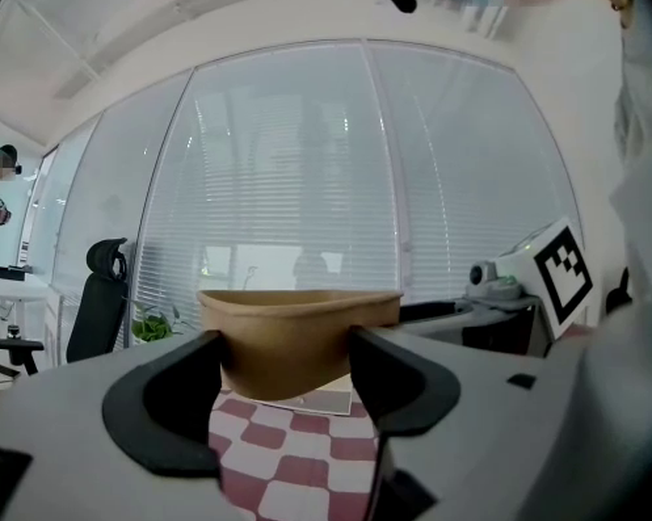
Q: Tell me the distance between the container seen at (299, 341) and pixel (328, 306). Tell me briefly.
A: Measured point to point, the container seen at (299, 341) and pixel (328, 306) are 2.1 cm apart.
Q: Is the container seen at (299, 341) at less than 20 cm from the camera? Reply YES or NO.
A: YES
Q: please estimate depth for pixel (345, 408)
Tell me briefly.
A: Pixel (345, 408) appears at a camera distance of 42.6 cm.
